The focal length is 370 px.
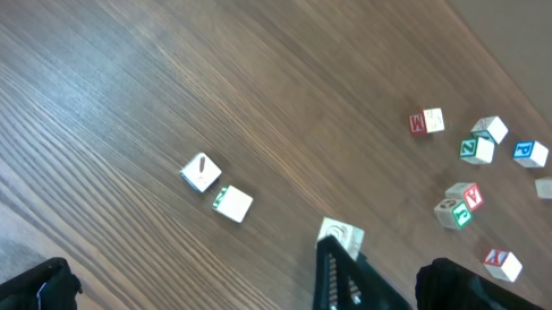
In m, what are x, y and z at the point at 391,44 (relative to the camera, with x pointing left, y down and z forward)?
(-0.161, -0.155, 0.521)

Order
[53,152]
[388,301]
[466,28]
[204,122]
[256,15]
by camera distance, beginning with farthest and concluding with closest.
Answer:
[466,28] → [256,15] → [204,122] → [53,152] → [388,301]

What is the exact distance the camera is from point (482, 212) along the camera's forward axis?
0.56 metres

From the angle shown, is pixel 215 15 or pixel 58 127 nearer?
pixel 58 127

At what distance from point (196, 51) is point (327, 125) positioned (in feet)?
0.60

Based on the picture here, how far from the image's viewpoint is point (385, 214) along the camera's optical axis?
19.54 inches

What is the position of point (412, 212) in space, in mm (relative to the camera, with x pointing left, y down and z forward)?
(-184, 77, 512)

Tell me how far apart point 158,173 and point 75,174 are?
82mm

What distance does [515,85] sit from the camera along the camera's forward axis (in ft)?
1.99

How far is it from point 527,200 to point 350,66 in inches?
14.36

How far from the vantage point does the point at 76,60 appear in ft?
1.21

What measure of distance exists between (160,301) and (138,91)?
0.23 metres

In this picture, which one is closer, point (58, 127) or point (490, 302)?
point (490, 302)

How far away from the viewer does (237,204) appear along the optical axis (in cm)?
39.2

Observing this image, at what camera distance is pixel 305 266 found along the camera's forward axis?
0.45 meters

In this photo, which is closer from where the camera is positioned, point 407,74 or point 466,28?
point 407,74

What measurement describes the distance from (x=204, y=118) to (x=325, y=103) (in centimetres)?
15.9

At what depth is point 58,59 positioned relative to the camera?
0.36m

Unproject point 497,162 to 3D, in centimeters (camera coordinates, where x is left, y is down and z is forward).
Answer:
(-33.6, 1.1, 57.9)

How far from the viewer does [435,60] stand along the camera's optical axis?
549 mm

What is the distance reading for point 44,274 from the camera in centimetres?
8.0

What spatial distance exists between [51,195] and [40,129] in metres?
0.07

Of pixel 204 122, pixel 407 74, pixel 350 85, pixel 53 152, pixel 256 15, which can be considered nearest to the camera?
pixel 53 152
